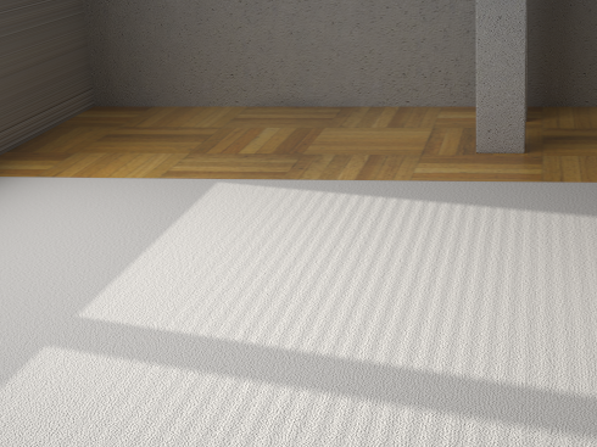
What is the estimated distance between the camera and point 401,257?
325cm

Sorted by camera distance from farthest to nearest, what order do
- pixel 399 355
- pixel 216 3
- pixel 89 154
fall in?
pixel 216 3 → pixel 89 154 → pixel 399 355

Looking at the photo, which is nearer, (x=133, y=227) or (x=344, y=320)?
(x=344, y=320)

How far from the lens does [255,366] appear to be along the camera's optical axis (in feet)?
8.45

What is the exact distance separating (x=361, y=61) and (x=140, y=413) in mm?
3298

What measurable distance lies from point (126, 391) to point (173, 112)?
317cm

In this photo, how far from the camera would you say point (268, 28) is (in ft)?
17.8

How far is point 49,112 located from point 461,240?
8.49ft

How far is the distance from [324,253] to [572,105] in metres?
2.37

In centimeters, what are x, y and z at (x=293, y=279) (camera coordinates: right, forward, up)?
(-1, 312, -16)

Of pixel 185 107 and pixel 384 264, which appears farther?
pixel 185 107

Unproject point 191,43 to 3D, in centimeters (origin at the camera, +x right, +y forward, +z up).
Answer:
(-54, 553, 91)

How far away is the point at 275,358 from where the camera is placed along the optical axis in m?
2.61

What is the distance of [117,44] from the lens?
562 centimetres

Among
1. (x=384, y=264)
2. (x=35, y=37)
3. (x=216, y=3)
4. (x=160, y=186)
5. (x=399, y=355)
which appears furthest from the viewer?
(x=216, y=3)

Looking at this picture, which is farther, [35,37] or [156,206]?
[35,37]

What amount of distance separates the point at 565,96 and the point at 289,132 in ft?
4.55

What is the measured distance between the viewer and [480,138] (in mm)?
4396

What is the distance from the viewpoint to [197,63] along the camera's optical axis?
5559mm

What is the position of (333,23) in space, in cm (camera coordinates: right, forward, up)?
(17, 534, 99)

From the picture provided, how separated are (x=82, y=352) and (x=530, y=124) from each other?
2795mm

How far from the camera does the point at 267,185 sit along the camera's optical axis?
13.4ft

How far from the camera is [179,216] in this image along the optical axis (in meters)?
3.78
